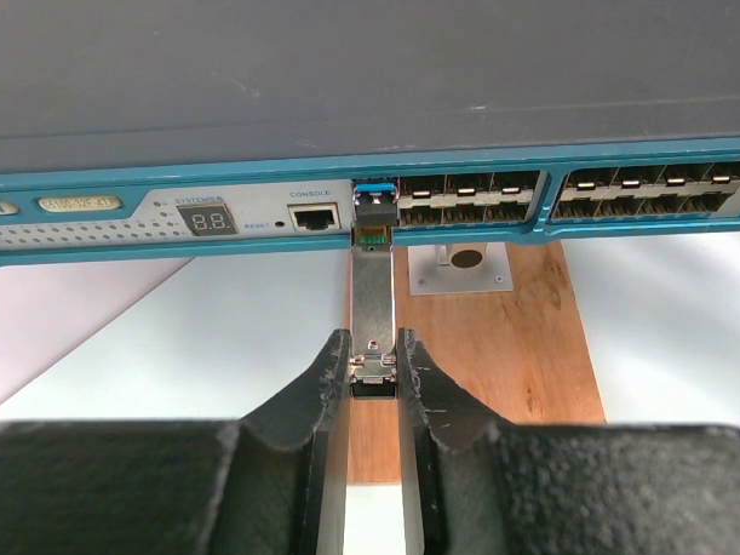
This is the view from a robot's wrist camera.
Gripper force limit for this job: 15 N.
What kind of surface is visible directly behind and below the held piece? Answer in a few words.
A brown wooden board

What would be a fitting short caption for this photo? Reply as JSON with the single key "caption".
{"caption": "A robot gripper holding a slim module in front of a network switch"}

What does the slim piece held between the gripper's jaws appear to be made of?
It appears to be made mostly of shiny, silvery metal.

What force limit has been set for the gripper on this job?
The gripper's force limit is set to 15 N.

What distance is there between the point at <511, 229> and the console socket at <314, 216> (millimeters)? A rough figure will do.
70 mm

From the camera's point of view, is the console socket at <314, 216> more than 80 mm away?
Yes

